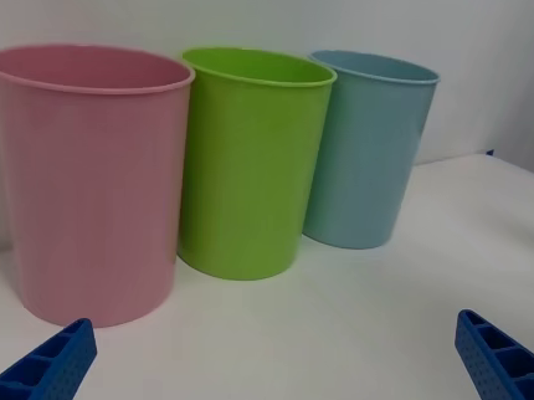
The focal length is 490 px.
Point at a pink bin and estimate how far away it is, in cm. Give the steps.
Pixel: (92, 165)
Edge pixels: (5, 180), (180, 191)
Size in pixels = √((180 - 5)² + (191 - 180)²) = 175 px
Real size ≈ 14.2 cm
Depth = focal length × real size / size in pixels = 490 × 14.2 / 175 = 39.8 cm
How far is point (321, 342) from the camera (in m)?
0.462
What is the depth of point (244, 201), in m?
0.498
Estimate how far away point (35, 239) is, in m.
0.399
